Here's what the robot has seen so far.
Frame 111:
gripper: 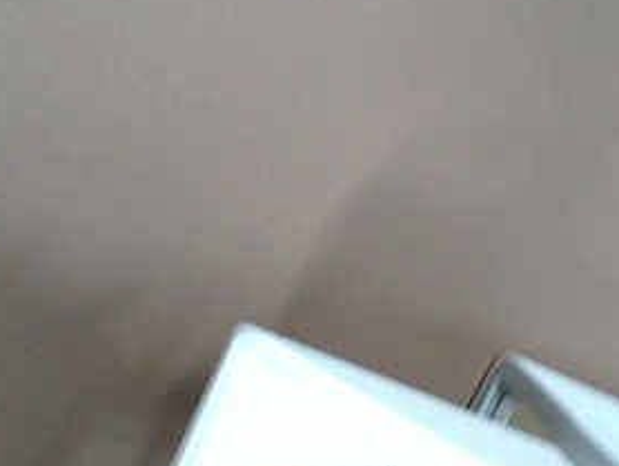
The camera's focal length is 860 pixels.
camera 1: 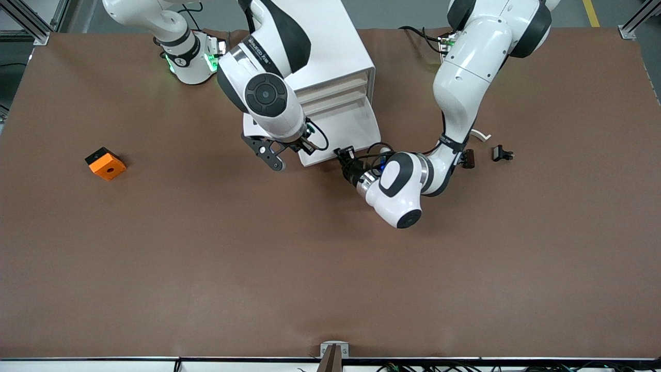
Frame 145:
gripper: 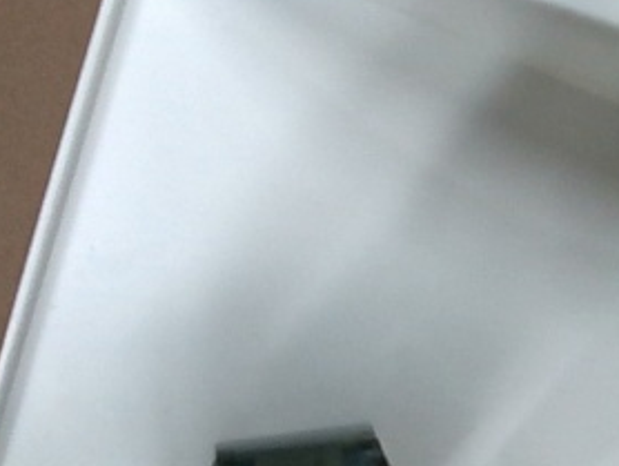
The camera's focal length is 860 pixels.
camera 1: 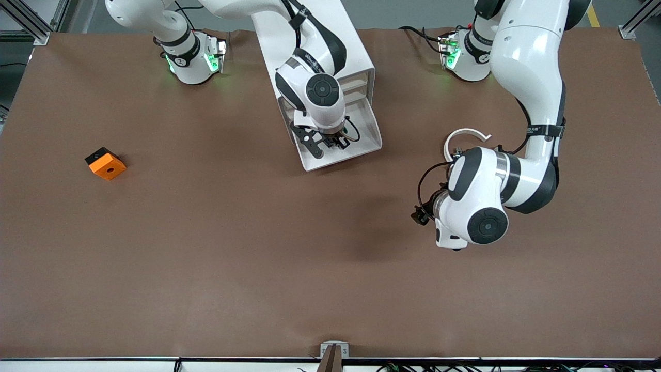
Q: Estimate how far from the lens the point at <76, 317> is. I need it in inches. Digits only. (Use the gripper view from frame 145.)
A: 7.4
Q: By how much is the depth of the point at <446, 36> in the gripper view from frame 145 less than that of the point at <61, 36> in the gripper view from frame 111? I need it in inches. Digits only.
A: 6.8
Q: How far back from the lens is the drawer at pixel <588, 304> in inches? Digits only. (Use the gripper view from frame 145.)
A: 8.1
